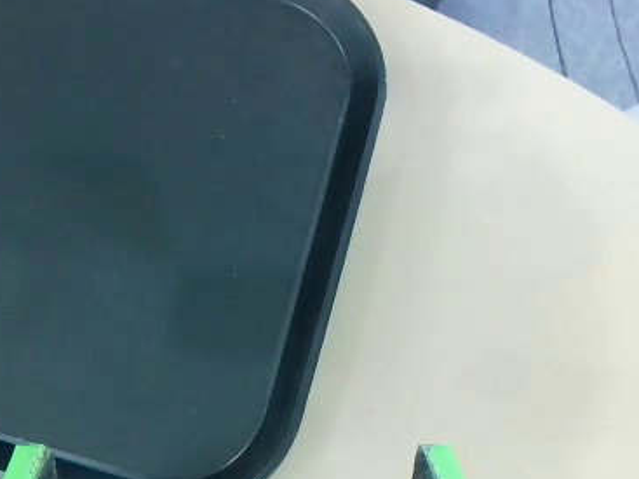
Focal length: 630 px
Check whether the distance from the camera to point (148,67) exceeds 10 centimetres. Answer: Yes
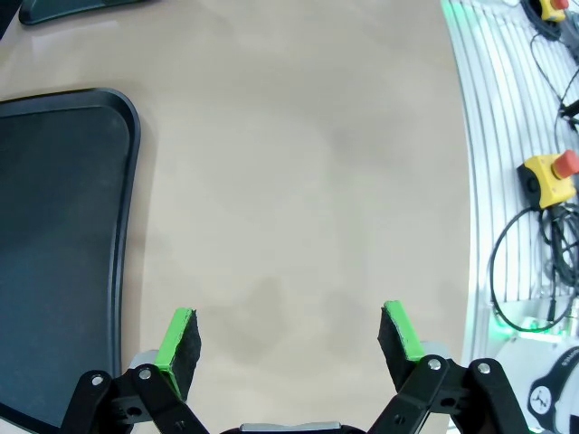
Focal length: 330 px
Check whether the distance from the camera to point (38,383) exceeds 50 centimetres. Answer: No
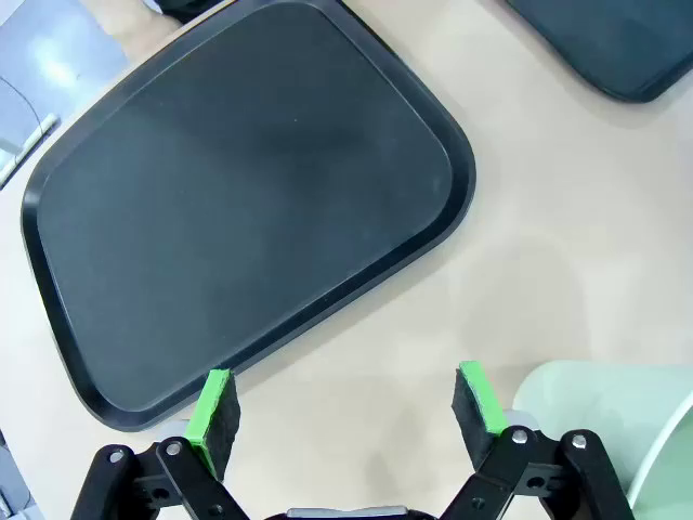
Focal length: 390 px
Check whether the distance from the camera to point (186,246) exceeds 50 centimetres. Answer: No
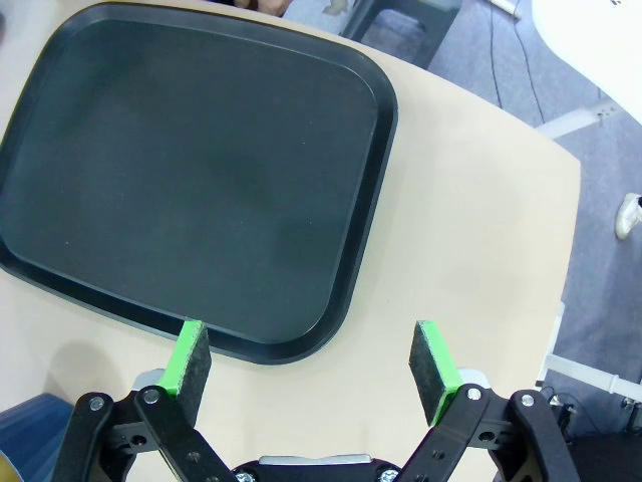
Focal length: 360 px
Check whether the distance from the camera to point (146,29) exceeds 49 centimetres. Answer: No
